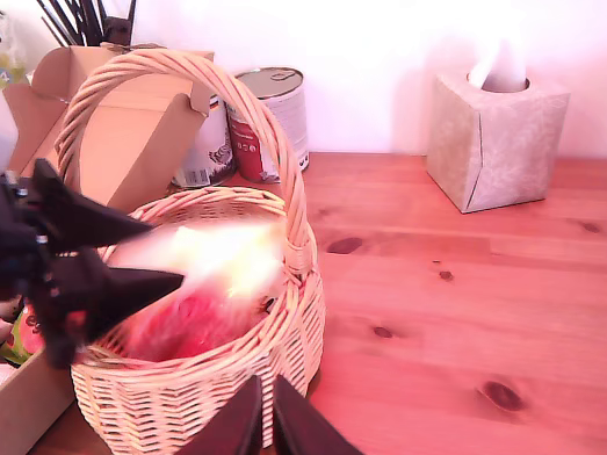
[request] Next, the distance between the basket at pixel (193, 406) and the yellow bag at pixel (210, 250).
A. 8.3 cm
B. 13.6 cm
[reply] B
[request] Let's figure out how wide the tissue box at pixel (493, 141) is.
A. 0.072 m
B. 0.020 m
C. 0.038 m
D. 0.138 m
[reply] D
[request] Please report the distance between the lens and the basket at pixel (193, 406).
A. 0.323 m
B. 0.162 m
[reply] A
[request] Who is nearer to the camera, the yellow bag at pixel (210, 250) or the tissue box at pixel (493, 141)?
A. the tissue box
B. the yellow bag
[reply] B
